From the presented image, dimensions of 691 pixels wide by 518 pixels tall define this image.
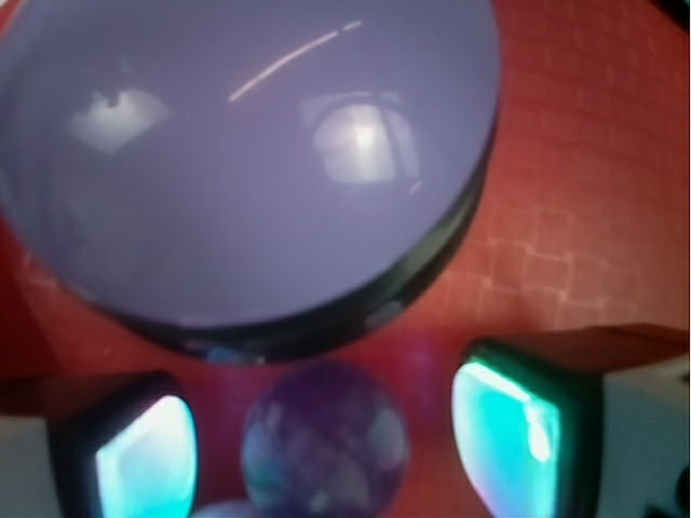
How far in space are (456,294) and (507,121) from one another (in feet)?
0.14

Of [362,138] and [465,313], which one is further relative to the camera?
[465,313]

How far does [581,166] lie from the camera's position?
0.08 metres

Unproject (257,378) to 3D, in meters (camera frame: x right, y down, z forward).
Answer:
(-0.014, 0.023, 0.071)

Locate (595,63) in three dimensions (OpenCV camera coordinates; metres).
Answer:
(0.067, -0.050, 0.081)

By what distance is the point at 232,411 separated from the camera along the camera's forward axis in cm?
7.1

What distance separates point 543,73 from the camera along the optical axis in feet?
0.27

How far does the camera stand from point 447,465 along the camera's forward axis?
7.0 centimetres

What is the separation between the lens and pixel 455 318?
0.244 feet

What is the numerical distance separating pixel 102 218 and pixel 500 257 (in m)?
0.07

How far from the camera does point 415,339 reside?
0.07 meters

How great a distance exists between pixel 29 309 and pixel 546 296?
0.11m

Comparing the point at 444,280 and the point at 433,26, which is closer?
the point at 433,26

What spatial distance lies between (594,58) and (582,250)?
5.0 centimetres

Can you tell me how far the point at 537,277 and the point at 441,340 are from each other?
0.03m

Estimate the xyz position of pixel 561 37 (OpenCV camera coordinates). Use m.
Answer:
(0.058, -0.056, 0.081)

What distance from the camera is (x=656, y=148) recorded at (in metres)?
0.08

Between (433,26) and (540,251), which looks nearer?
(433,26)

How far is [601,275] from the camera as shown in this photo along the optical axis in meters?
0.08

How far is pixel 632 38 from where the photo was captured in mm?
82
